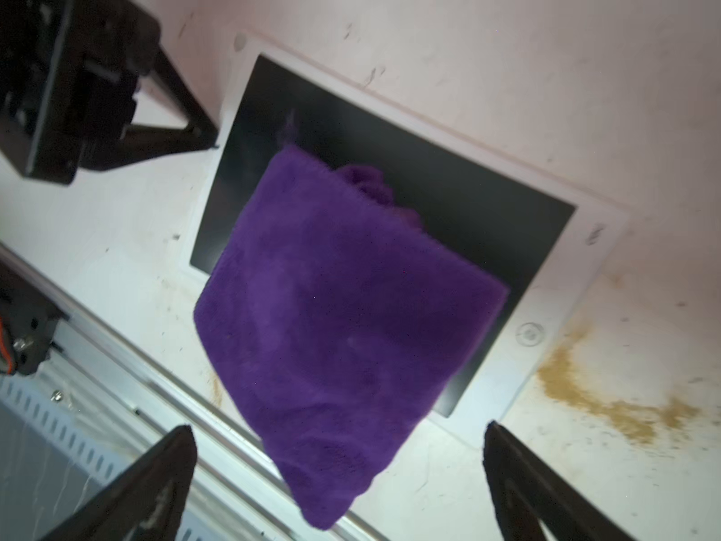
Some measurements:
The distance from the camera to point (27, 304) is 0.235 meters.
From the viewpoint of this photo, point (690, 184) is 0.169 meters away.
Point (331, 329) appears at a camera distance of 0.140 meters.
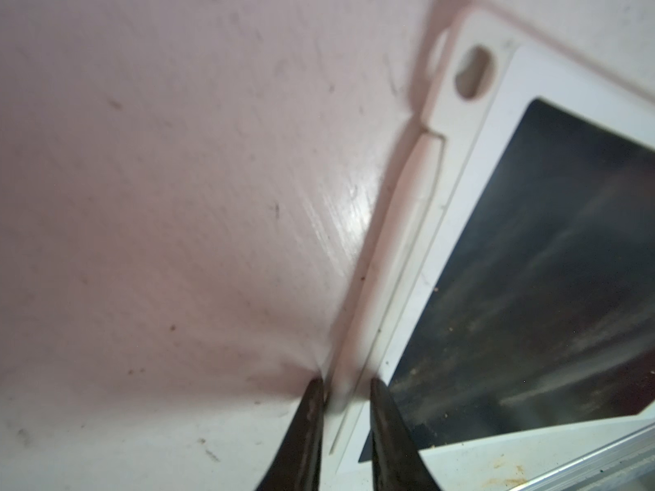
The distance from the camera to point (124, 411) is 0.087 meters.
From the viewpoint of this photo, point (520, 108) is 0.057 meters away.
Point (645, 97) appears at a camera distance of 0.060 meters.
